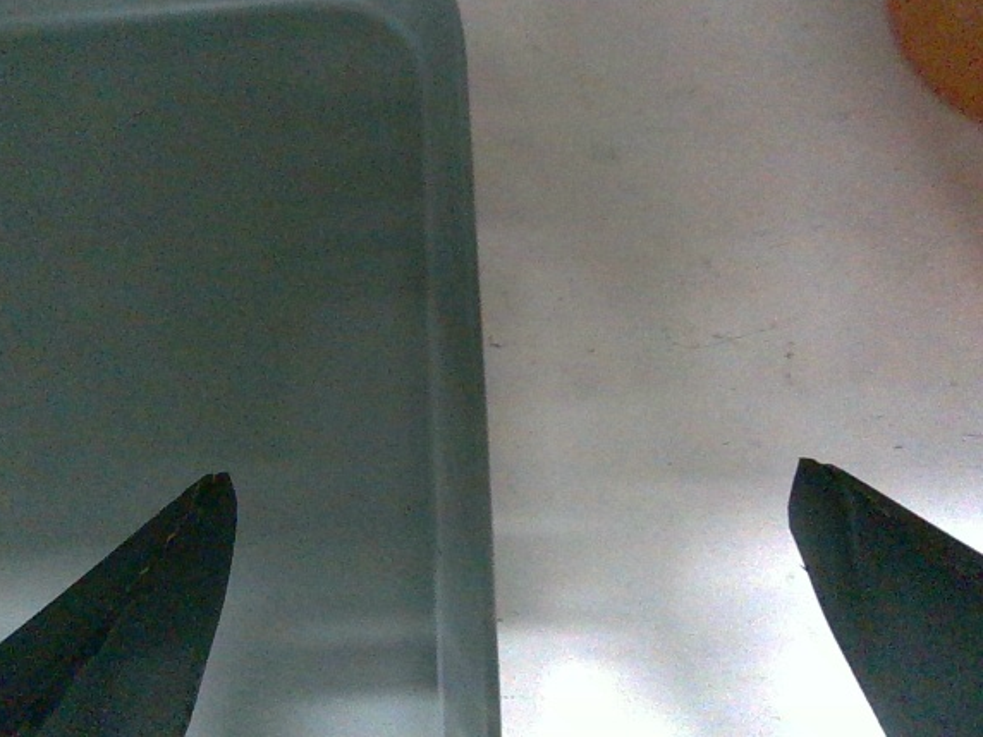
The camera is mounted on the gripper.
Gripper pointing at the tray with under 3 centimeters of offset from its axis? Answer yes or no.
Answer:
no
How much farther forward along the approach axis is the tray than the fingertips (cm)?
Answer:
5
